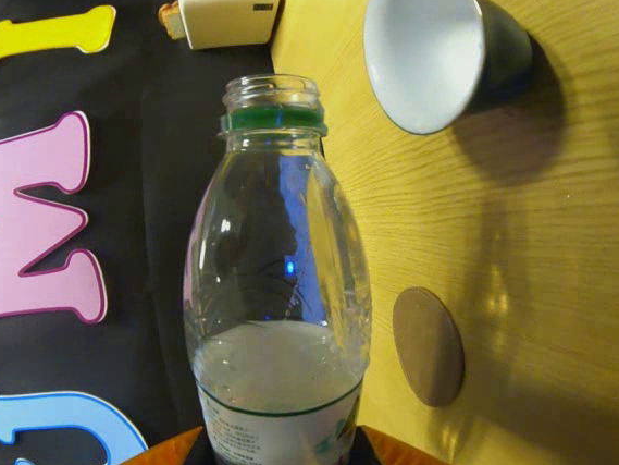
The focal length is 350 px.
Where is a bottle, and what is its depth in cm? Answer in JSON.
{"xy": [279, 314], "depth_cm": 8.9}
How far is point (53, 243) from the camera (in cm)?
42.8
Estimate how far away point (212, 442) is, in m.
0.110
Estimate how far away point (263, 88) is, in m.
0.085
